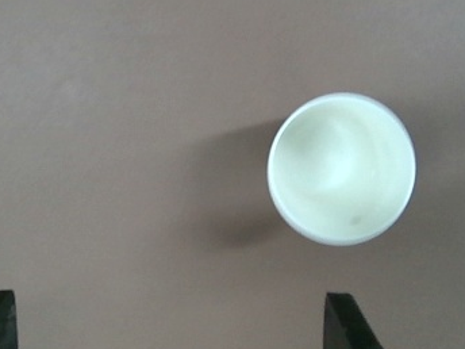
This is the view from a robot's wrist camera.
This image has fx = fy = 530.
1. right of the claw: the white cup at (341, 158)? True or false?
true
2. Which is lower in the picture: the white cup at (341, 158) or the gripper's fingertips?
the gripper's fingertips
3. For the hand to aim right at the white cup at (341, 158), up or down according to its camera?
up
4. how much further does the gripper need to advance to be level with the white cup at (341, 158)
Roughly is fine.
188 millimetres
